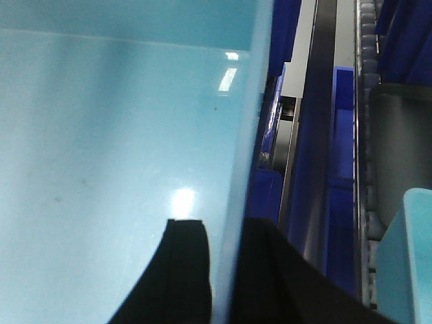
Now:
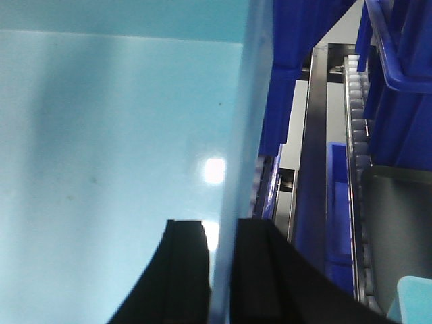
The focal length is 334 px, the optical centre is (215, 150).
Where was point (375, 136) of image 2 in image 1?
[386, 52]
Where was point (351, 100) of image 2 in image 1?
[362, 15]
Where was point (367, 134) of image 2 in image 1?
[377, 51]
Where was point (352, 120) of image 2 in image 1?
[362, 36]
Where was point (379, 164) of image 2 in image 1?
[389, 81]
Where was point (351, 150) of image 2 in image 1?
[359, 69]
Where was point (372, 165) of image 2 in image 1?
[381, 83]
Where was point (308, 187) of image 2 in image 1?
[312, 107]
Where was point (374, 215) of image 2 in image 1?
[380, 134]
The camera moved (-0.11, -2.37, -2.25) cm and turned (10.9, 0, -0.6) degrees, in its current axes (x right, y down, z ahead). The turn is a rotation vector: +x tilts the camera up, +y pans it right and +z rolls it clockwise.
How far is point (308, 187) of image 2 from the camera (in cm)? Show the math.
Same point in image 1: (312, 107)
Lens distortion: small
With the camera's turn undone = (312, 107) rotated by (-10.9, 0, 0.6) degrees = (312, 172)
Parallax in y = 172 - 187 = -15 px
Pixels from centre = 172 - 150 = 22 px
Depth = (focal length * move down - pixels from centre * move ahead) / parallax = (334 * (-2.37) - 22 * (-2.25)) / (-15) = (-791.58 - (-49.5)) / (-15) = -742.08 / (-15) = 49.5 cm
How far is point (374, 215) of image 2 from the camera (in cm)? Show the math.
Same point in image 1: (380, 134)
Lens distortion: small
With the camera's turn undone = (380, 134) rotated by (-10.9, 0, 0.6) degrees = (381, 200)
Parallax in y = 200 - 215 = -15 px
Pixels from centre = 200 - 150 = 50 px
Depth = (focal length * move down - pixels from centre * move ahead) / parallax = (334 * (-2.37) - 50 * (-2.25)) / (-15) = (-791.58 - (-112.5)) / (-15) = -679.08 / (-15) = 45.3 cm
